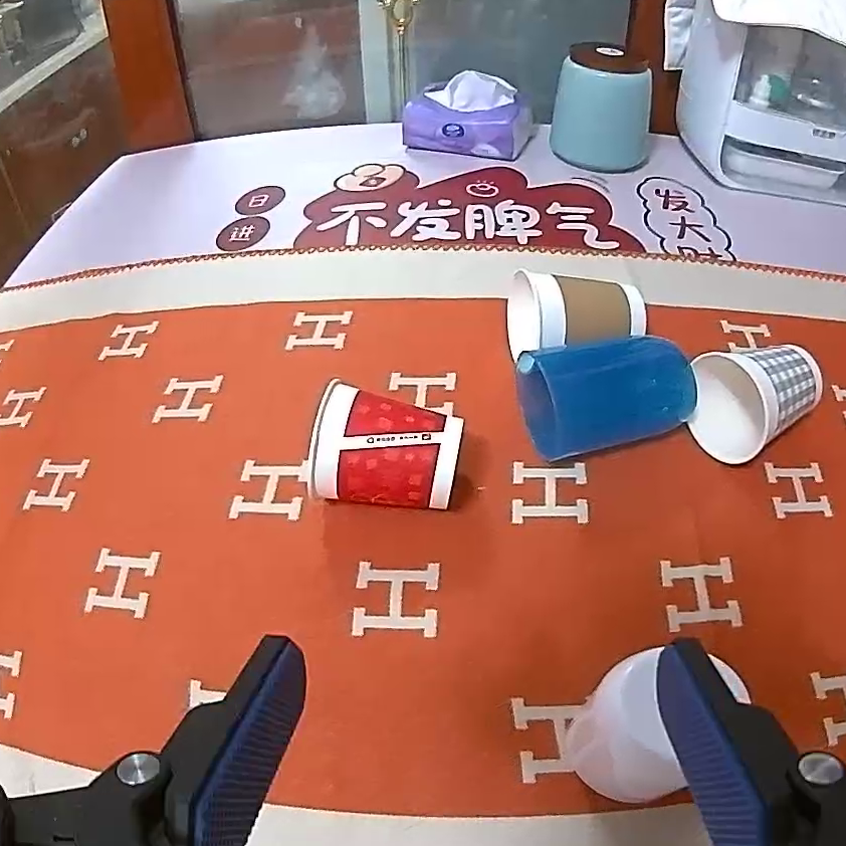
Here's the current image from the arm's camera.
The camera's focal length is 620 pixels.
**Question:** Name the side of the grey-checked cup near column 755, row 401 where the red cup near column 387, row 457 isn't, right or left.
**Answer:** right

**Question:** In 'the blue cup near column 607, row 394 is ___ the camera than the teal canister', which phrase, closer to or farther from, would make the sentence right?
**Answer:** closer to

**Question:** After exchanging the positions of the blue cup near column 607, row 394 and the teal canister, would the camera see the teal canister as the more distant of the two?
**Answer:** no

**Question:** If a plate must go to the left of both the red cup near column 387, row 457 and the teal canister in the image, which one must it go beside, the red cup near column 387, row 457 or the teal canister?
**Answer:** the red cup

